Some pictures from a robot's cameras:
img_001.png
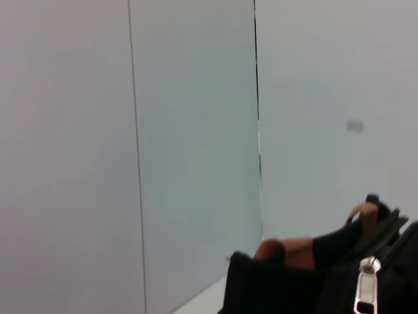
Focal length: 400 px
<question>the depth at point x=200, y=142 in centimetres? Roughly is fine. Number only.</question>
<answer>68</answer>
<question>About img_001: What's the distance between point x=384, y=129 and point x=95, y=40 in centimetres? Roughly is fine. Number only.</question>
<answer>56</answer>
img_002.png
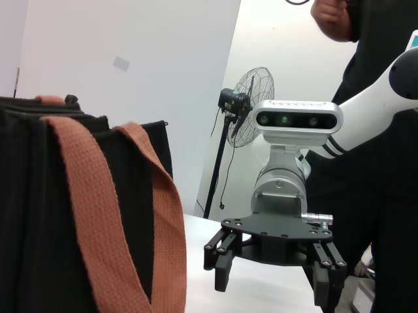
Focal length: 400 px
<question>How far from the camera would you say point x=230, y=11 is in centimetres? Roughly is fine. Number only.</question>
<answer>76</answer>
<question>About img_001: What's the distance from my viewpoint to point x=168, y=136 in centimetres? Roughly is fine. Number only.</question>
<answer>61</answer>
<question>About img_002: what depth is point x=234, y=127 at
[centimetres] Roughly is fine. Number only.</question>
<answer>258</answer>
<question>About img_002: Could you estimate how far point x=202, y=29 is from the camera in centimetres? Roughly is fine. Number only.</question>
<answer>77</answer>
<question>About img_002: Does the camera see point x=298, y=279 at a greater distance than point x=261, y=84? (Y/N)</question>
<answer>N</answer>
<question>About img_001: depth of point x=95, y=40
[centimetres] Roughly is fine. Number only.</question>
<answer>48</answer>
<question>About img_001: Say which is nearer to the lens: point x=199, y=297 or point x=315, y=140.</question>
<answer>point x=199, y=297</answer>
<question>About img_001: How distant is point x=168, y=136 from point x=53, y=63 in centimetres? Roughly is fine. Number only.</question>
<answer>21</answer>
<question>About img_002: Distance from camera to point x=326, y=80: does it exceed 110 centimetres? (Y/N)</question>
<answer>Y</answer>
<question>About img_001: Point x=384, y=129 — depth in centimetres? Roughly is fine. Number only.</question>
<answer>76</answer>
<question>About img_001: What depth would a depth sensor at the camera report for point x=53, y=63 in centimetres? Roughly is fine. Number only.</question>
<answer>44</answer>
